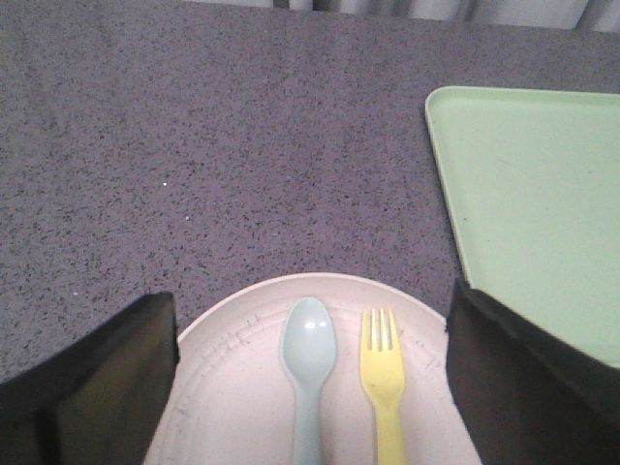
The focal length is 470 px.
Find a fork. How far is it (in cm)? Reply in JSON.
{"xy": [382, 370], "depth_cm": 27.8}
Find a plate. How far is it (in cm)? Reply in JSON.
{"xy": [229, 409], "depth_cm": 26.7}
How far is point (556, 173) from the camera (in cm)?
39.4
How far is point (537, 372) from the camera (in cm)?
7.9
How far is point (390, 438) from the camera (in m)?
0.254
